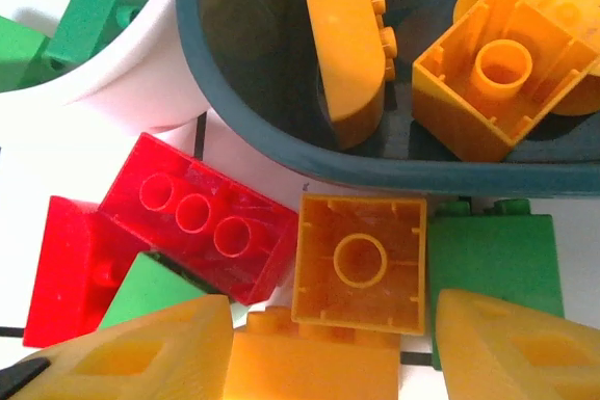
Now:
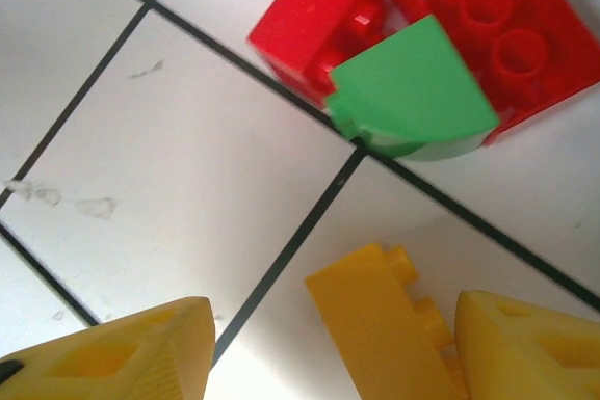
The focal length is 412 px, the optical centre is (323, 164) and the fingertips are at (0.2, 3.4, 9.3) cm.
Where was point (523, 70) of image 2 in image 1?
[240, 247]
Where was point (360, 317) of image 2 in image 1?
out of view
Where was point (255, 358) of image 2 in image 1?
out of view
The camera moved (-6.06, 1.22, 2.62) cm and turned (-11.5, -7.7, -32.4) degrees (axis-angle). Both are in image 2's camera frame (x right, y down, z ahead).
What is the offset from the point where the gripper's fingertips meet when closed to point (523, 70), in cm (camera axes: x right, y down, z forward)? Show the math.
In image 1: (240, 247)
Lens distortion: small
With the camera's turn undone = (240, 247) rotated by (11.5, 7.7, 32.4) degrees = (286, 126)
Shift in x = 286 − 523 = -237 px
Pixels from centre = 286 − 323 = -37 px
Depth = (focal length × move right − pixels from centre × move ahead) ÷ shift = (412 × (-6.06) − (-37) × 2.62) ÷ (-237) = (-2496.72 − (-96.94)) ÷ (-237) = -2399.78 ÷ (-237) = 10.1 cm
Right of the camera = (x − centre x) × depth ÷ focal length = (523 − 323) × 10.1 ÷ 412 = 4.9 cm
Down from the camera = (y − centre y) × depth ÷ focal length = (70 − 164) × 10.1 ÷ 412 = -2.3 cm
From the fingertips = (right, down, depth) − fingertips = (4.9, -2.3, 10.1) − (0.2, 3.4, 9.3) = (4.7, -5.7, 0.8) cm
Would the fingertips close on that exact spot? no
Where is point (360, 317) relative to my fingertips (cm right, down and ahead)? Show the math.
In image 1: out of view, so can't triangulate
Depth ≈ 10.8 cm
Right of the camera = (x − centre x) × depth ÷ focal length = (360 − 323) × 10.8 ÷ 412 = 1.0 cm
Down from the camera = (y − centre y) × depth ÷ focal length = (317 − 164) × 10.8 ÷ 412 = 4.0 cm
From the fingertips = (right, down, depth) − fingertips = (1.0, 4.0, 10.8) − (0.2, 3.4, 9.3) = (0.8, 0.6, 1.5) cm
Would the fingertips close on that exact spot? maybe
